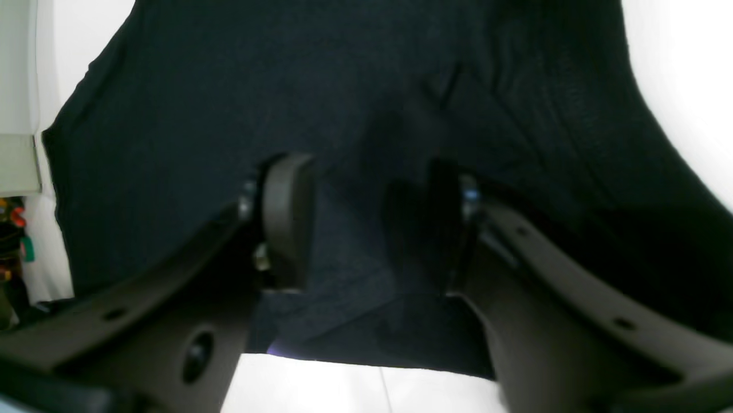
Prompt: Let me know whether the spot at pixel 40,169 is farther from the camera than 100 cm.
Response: No

